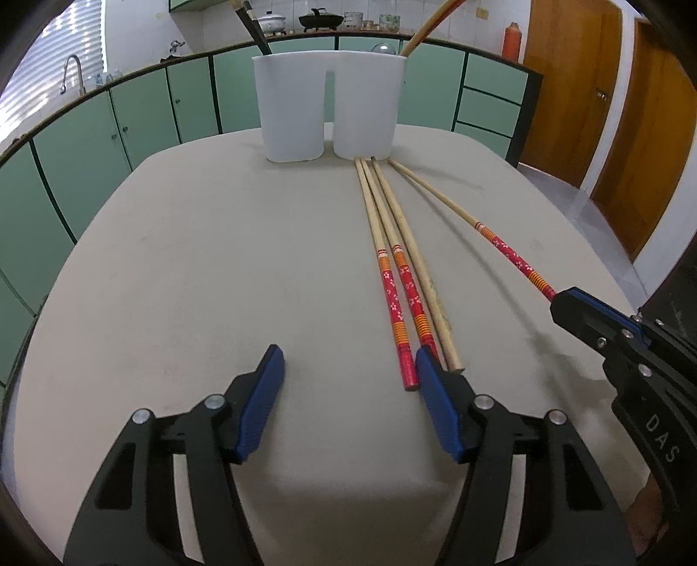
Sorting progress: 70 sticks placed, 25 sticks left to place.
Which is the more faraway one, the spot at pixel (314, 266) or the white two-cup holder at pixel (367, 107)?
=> The white two-cup holder at pixel (367, 107)
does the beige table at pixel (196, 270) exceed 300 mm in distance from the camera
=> No
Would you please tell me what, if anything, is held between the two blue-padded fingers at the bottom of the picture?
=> Nothing is held between them; the fingers are open.
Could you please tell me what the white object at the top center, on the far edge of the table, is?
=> It is a white holder with two joined cups.
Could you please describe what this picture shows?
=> A black gripper with blue finger pads is open over a beige table in a kitchen with green cabinets, where wooden sticks with red patterned ends lie near a white two-cup holder.
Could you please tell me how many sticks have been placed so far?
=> 70 sticks
